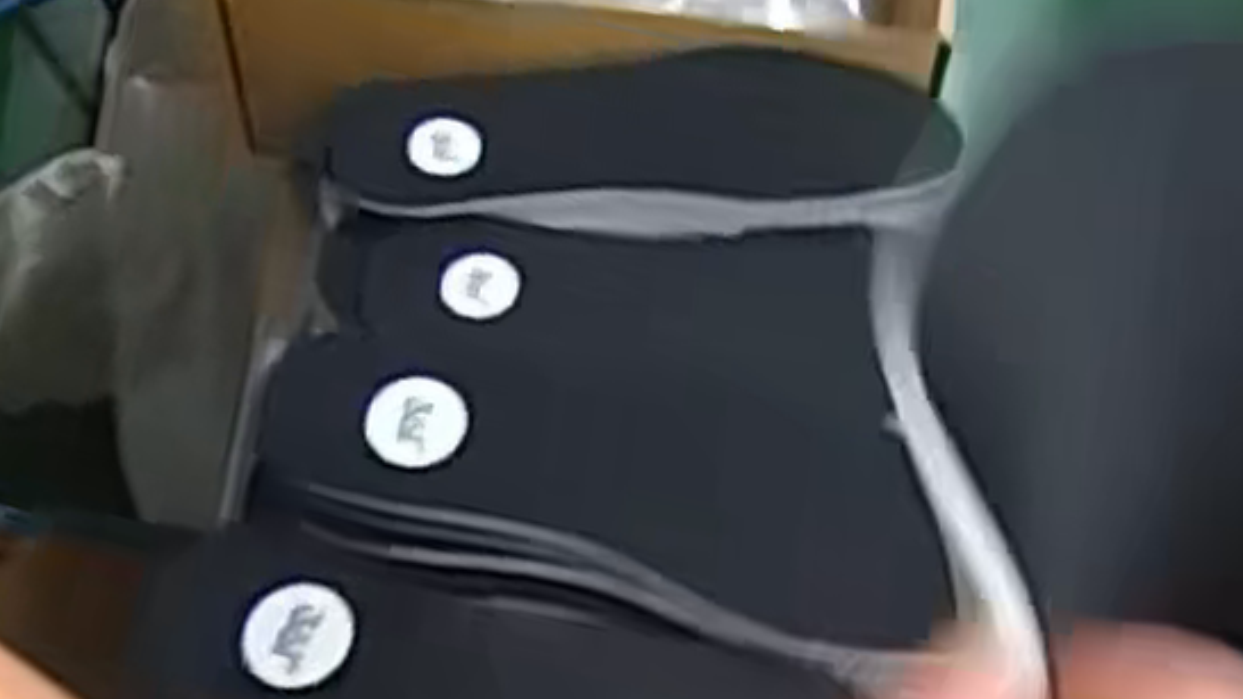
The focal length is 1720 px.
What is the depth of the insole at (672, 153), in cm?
56.9
